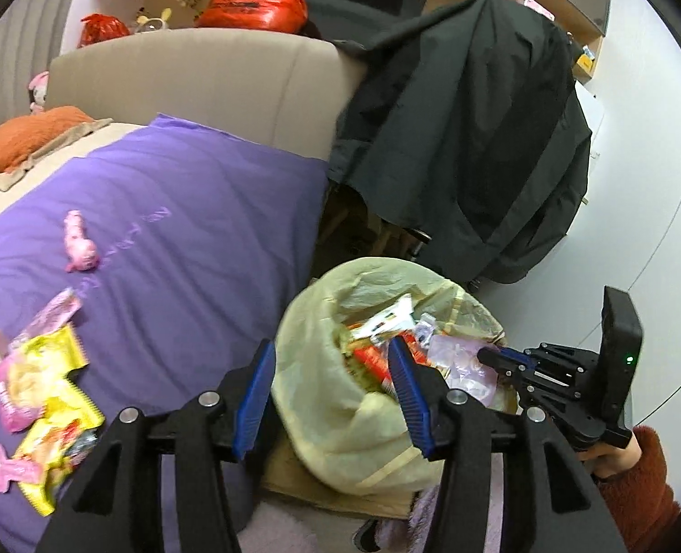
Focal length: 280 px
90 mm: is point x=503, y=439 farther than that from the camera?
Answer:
Nope.
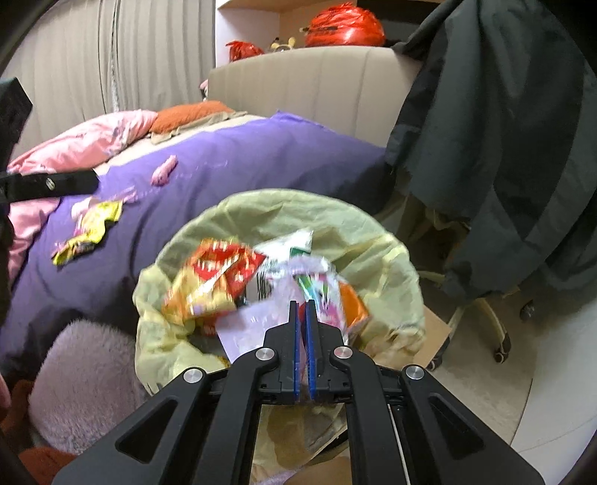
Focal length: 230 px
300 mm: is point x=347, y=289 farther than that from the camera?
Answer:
Nope.
